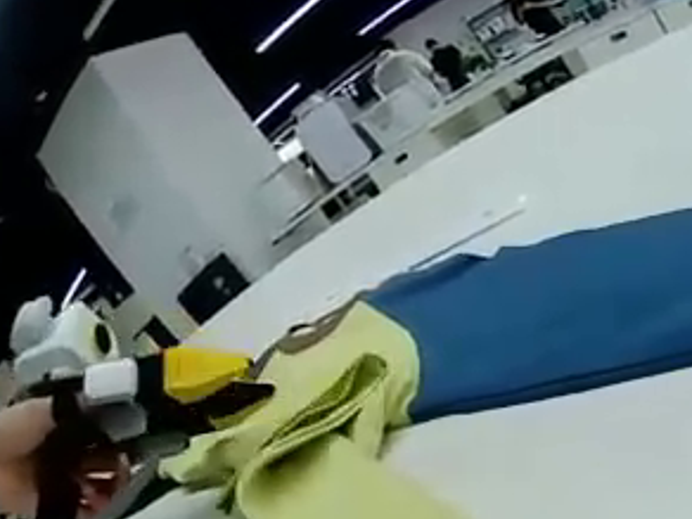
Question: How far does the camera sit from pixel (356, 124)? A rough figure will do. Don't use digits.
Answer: Two hundred forty-five centimetres.

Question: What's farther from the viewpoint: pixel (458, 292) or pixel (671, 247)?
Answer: Pixel (458, 292).

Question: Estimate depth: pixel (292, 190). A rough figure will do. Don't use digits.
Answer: Two hundred sixty-seven centimetres.

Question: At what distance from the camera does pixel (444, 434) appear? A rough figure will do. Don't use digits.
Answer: Twenty-one centimetres.

